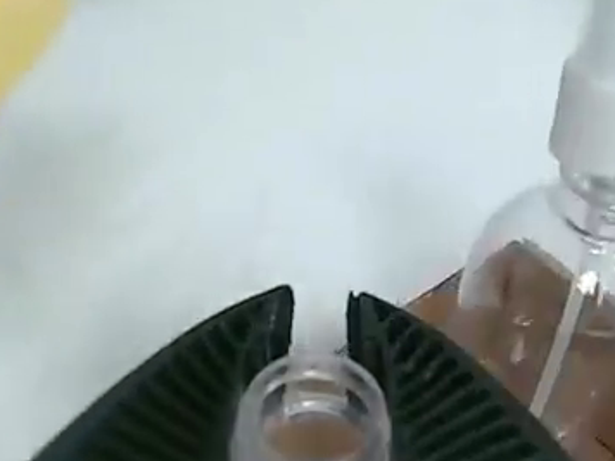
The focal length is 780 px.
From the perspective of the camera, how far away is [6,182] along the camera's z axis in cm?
31.9

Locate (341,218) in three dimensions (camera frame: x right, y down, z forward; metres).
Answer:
(0.013, -0.005, 0.306)

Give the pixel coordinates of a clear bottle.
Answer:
(311, 442)

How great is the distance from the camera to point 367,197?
1.034 ft

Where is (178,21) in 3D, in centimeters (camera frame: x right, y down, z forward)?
(-6.8, -11.0, 41.1)

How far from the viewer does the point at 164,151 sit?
0.336 meters

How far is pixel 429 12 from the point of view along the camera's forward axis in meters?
0.424

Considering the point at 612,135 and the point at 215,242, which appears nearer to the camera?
the point at 612,135

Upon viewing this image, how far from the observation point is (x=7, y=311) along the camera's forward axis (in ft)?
0.884

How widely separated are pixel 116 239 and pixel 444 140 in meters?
0.146

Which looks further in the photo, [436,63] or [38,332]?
[436,63]

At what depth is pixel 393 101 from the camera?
365 mm

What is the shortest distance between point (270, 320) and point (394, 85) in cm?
26.7

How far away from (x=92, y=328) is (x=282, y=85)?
6.30 inches

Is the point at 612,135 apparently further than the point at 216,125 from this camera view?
No

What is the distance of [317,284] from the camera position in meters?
0.280

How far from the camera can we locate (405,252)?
293mm

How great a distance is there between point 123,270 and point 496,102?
189mm
